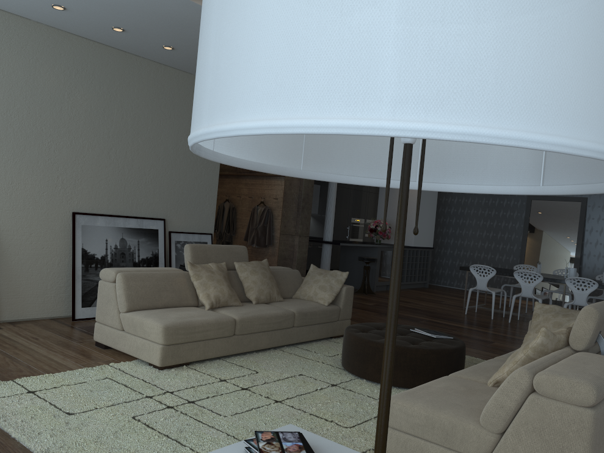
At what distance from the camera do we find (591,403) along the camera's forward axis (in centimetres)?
227

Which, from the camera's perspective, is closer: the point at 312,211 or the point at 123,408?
the point at 123,408

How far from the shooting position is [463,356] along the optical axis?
4.50 metres

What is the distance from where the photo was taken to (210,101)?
69cm

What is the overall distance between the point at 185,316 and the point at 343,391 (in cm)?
143

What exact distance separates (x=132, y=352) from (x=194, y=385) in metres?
0.79

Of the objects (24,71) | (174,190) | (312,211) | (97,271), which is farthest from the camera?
(312,211)

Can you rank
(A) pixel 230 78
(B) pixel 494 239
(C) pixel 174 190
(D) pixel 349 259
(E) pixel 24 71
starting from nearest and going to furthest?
(A) pixel 230 78, (E) pixel 24 71, (C) pixel 174 190, (D) pixel 349 259, (B) pixel 494 239

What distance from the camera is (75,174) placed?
5801 mm

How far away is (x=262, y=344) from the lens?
501 centimetres

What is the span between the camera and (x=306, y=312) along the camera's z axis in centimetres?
546

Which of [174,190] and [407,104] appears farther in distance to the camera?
[174,190]

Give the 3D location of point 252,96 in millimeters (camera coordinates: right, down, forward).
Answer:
(-57, -149, 623)

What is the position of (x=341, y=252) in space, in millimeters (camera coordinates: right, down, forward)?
(824, 538, 11238)

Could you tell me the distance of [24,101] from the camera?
5349 mm

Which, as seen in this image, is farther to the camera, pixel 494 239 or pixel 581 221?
pixel 494 239

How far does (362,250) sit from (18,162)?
696 cm

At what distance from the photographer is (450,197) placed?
13137mm

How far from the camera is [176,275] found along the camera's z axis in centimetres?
499

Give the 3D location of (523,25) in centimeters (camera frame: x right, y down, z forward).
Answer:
(22, -20, 54)

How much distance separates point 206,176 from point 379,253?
4.70 m

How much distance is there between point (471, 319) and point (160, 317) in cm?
545

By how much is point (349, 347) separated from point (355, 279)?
21.1 feet
